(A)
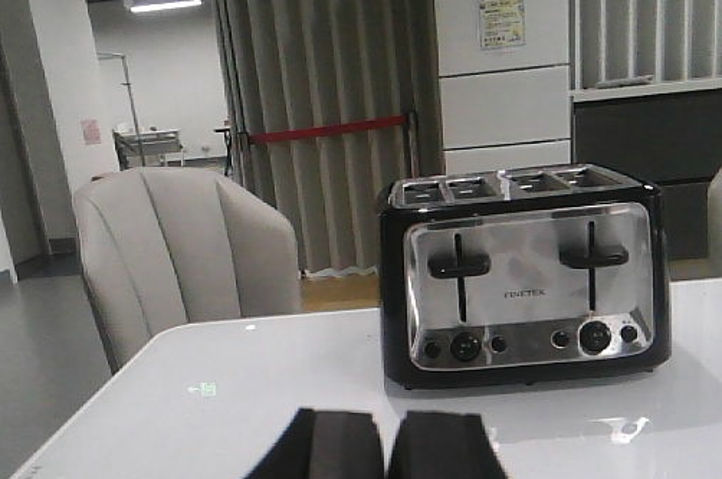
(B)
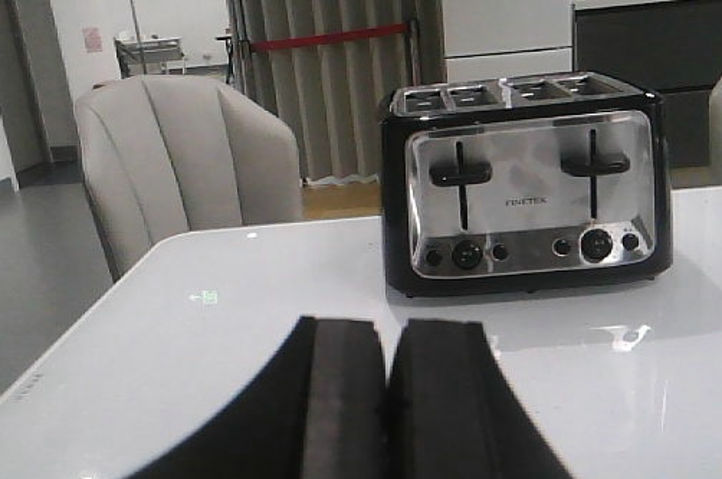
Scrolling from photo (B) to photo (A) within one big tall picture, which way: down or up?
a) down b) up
b

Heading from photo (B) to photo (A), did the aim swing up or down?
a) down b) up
b

